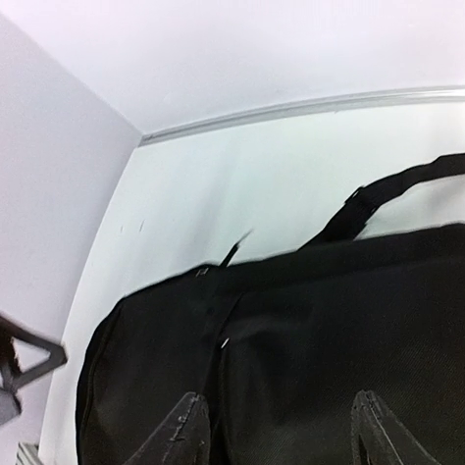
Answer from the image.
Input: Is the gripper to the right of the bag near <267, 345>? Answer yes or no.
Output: Yes
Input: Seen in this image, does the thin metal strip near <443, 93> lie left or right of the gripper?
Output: Right
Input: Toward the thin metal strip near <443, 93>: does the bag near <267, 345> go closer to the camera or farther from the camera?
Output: Farther
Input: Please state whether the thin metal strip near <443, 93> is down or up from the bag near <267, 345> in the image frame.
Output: Up
